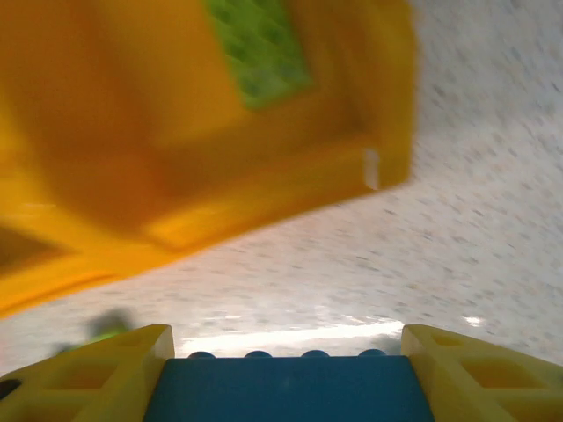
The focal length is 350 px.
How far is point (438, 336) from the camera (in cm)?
8.1
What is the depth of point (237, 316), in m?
0.195
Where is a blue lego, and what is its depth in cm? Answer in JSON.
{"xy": [286, 386], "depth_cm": 7.8}
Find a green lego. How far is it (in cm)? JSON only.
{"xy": [259, 44], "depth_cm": 14.6}
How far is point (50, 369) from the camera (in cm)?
6.9
